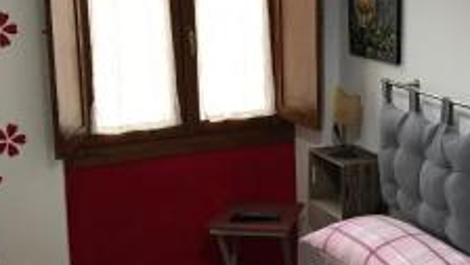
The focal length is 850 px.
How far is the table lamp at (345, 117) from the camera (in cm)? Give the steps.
Opposite edges: (348, 90), (345, 155)
Real size ≈ 29.0 cm
Size in the image = √((348 - 345)² + (155 - 90)²) = 65 px
Depth = focal length · real size / size in the image = 850 · 29.0 / 65 = 379.2 cm
